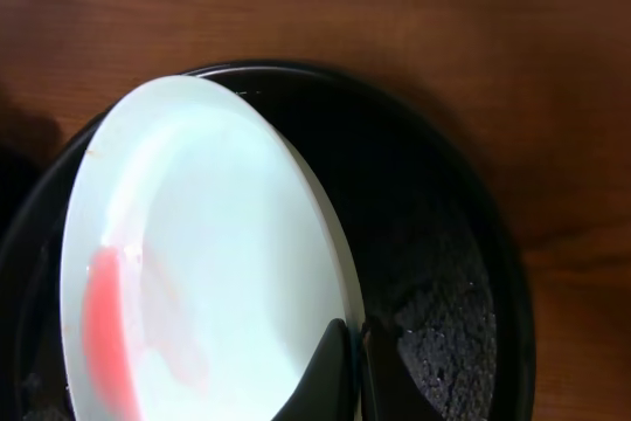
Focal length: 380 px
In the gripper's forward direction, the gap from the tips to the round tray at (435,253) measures 13.7 centimetres.
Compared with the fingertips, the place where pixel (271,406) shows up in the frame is lower.
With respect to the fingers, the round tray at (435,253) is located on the right.
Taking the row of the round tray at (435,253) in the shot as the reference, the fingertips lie below it.
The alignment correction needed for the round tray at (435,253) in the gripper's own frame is 5.7 centimetres to the right and 5.5 centimetres down.
